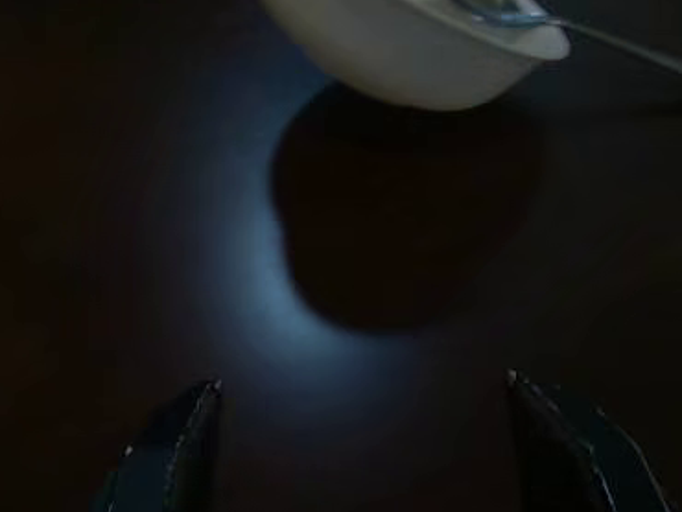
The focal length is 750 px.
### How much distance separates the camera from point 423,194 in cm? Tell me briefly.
It's about 28.9 centimeters away.

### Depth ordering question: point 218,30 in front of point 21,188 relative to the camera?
No.

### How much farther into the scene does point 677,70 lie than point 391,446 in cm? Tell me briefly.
My estimate is 14.5 centimeters.

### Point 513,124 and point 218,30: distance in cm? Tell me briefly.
Approximately 17.2 centimeters.

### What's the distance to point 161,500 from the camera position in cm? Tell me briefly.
Point 161,500 sits about 7.8 centimeters away.

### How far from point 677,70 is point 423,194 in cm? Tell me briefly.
14.1 centimeters

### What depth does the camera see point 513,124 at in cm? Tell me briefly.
Point 513,124 sits about 32.9 centimeters away.

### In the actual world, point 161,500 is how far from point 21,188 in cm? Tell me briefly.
Just about 24.8 centimeters.

